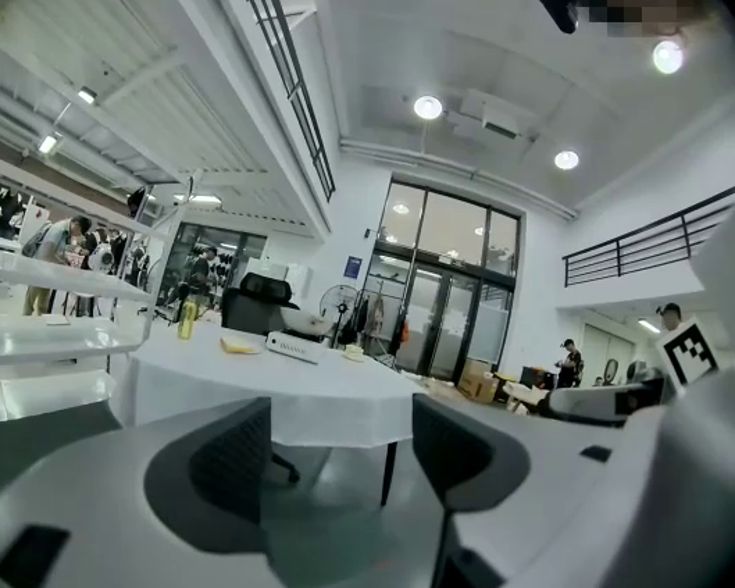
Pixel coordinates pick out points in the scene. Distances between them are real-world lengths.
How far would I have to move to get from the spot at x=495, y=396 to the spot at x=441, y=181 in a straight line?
It comes to 4.86 m.

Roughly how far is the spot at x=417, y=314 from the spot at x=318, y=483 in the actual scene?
The distance is about 3.94 m.

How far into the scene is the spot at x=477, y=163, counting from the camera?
4.32 m or so.

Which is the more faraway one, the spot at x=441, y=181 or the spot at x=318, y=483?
Farther: the spot at x=441, y=181

